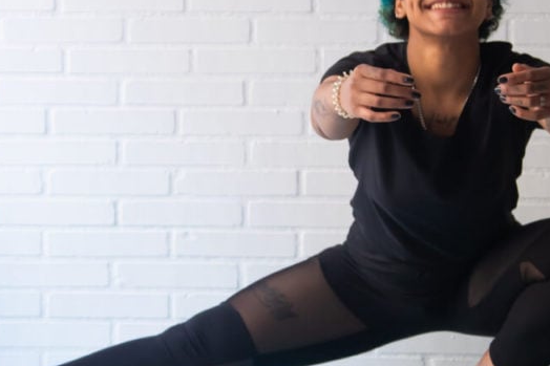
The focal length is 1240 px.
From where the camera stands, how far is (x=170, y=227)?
11.6 ft

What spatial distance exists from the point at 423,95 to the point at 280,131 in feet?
2.35

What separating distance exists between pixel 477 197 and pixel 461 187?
0.04 m

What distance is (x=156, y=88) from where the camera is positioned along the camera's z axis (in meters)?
3.54

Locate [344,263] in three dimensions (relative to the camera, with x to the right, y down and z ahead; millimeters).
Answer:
(167, 194, 3000)

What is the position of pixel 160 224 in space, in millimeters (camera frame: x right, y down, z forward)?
(-329, 120, 3539)

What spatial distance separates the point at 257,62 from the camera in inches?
139

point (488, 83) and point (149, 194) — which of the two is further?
point (149, 194)

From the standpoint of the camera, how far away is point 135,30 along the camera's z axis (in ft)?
11.6

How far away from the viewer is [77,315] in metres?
3.54

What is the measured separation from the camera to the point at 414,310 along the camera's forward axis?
2.93 metres

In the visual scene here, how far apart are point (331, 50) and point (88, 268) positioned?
3.06 feet

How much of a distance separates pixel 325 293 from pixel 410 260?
22cm

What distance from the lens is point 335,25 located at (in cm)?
353

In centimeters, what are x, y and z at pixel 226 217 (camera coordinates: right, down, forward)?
(-14, 10, 354)

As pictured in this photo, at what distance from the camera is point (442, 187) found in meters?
2.83

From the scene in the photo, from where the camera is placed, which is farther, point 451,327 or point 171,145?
point 171,145

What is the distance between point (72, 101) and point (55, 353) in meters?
0.72

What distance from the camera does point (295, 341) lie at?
116 inches

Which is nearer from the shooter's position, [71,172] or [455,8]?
[455,8]

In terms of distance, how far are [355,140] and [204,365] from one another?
2.10 ft
